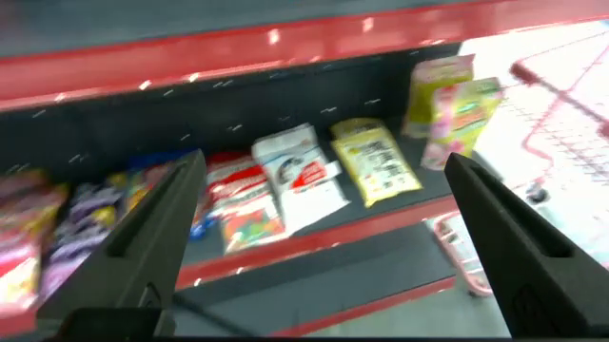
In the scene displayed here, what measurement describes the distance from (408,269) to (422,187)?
15.96 inches

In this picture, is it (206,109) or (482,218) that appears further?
(206,109)

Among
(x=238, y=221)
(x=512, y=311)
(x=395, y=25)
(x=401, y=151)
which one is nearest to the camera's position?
(x=512, y=311)

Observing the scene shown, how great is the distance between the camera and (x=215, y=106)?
68.0 centimetres

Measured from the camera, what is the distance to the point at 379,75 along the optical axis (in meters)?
0.745

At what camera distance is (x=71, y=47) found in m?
0.268

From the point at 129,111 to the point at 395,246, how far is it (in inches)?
33.32

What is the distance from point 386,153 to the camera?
0.721 m

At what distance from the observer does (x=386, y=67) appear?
0.735 meters

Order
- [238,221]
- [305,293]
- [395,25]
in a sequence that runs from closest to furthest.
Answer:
1. [395,25]
2. [238,221]
3. [305,293]

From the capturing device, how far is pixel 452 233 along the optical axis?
3.500 ft

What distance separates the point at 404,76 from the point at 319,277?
2.051 ft

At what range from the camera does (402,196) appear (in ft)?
2.187

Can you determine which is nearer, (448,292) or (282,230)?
(282,230)

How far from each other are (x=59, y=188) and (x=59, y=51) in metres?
0.538

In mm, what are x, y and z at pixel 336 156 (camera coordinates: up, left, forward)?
(52, -81, 739)

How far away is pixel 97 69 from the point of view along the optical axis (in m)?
0.275

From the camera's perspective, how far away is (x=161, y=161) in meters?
0.692

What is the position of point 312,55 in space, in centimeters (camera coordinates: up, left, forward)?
(12.4, -1.1, 31.3)

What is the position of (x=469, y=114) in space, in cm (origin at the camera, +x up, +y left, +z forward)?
(13.3, -34.8, 64.2)

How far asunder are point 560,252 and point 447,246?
1033mm

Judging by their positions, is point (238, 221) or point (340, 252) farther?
point (340, 252)

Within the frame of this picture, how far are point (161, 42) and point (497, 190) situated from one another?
0.289 meters
